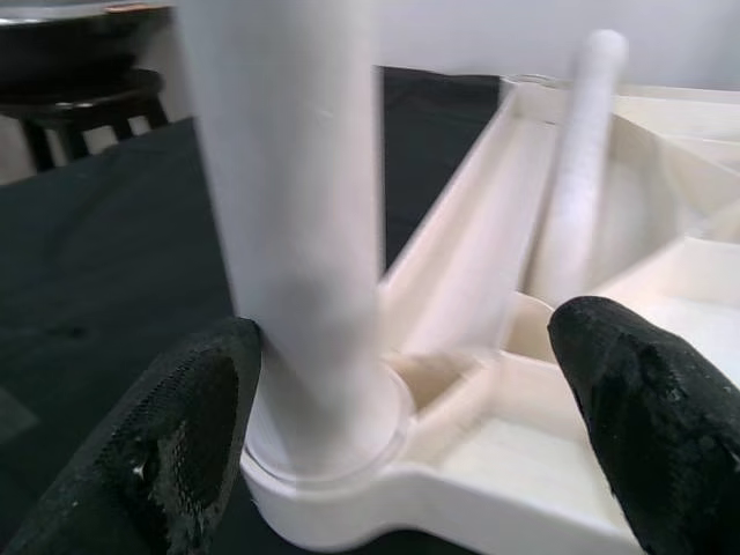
Depth reading at the spot at (269, 26), in cm? A rough figure will do. Leave out the unit.
7
Give me the range from the camera to the spot at (36, 257). Report lengths in cm. A rough figure will do. Leave out the unit.
32
Which is nearer to the camera, would you say: the spot at (645, 475) or the spot at (43, 111)?
spot at (645, 475)
If I'm looking through this camera, how far away is the spot at (315, 476), in cm? A rough figure will do. Leave out the unit.
12
camera to the spot at (372, 271) distance pls
Report lengths in cm. A rough figure will do. Leave out the unit.
10
What distance separates the spot at (27, 121) from the camera, in cm? A rough figure will do. Leave out the unit.
83
